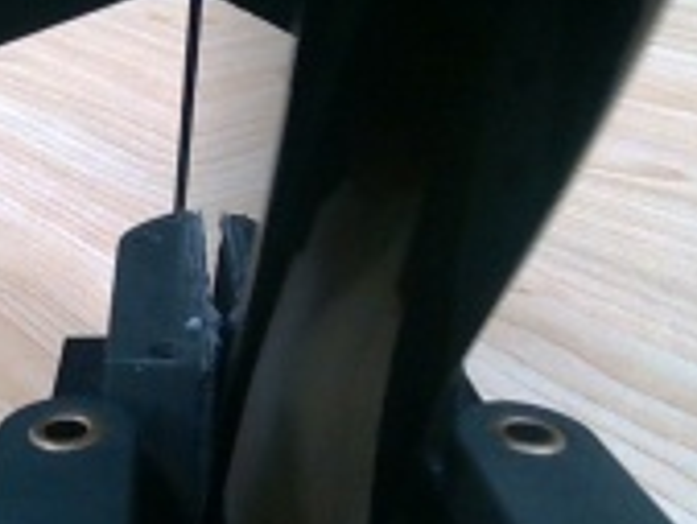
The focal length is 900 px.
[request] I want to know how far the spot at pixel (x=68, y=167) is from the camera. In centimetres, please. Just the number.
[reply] 35.9
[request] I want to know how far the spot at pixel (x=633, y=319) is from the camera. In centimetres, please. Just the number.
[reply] 27.6
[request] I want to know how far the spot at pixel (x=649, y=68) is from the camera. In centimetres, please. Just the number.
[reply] 42.3
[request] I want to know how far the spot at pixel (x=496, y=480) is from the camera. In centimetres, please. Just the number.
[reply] 7.2
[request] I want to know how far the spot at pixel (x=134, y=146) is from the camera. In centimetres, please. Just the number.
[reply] 37.4
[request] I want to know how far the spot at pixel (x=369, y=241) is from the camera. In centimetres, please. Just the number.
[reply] 5.2
